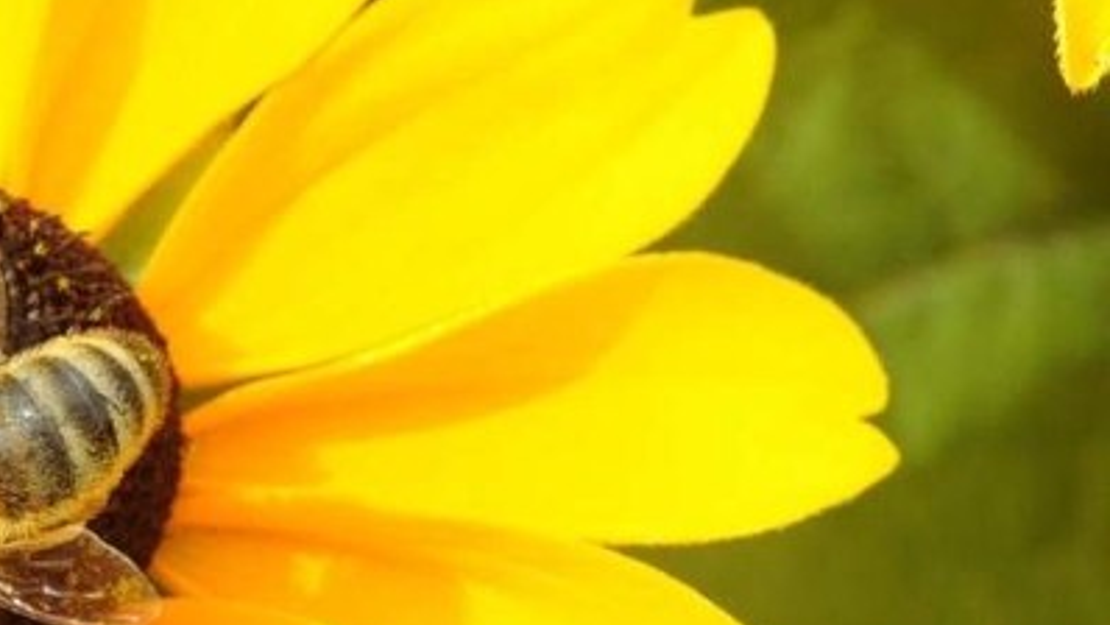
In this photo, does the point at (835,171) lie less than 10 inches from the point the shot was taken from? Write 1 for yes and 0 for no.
1
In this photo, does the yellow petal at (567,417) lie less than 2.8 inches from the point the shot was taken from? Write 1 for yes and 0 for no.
0
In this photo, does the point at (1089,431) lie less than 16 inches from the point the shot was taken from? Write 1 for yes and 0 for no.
1
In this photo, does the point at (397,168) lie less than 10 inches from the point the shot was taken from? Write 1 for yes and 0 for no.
1
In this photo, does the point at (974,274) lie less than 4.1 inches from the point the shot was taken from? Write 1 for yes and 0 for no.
0
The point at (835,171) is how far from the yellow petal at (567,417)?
approx. 1.1 inches
